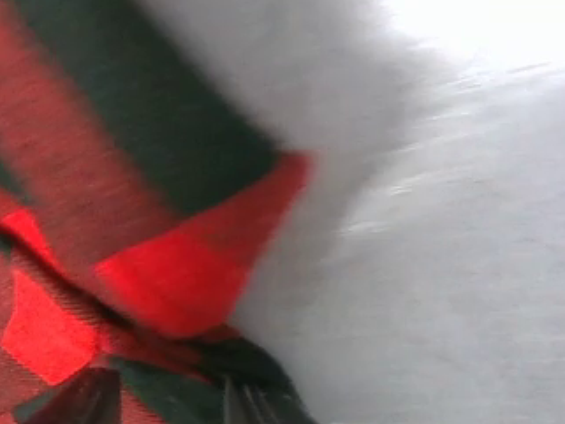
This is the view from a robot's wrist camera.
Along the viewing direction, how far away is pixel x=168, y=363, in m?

That's 0.138 meters.

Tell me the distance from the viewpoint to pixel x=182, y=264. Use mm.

I'd estimate 118 millimeters.

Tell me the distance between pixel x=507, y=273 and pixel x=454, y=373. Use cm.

The distance is about 2.2 centimeters.

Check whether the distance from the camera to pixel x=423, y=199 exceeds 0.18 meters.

no

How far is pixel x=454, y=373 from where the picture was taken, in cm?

That's 12.3 centimeters.

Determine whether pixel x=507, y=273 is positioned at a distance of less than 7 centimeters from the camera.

no

